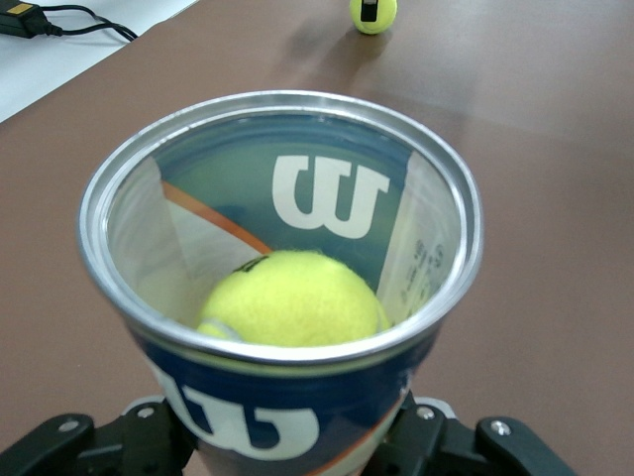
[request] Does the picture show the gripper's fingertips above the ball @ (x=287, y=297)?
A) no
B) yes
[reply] A
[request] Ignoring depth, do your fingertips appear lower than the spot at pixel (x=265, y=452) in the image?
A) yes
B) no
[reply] B
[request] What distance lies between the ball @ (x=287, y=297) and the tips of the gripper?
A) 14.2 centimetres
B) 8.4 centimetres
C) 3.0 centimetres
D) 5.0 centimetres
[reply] D
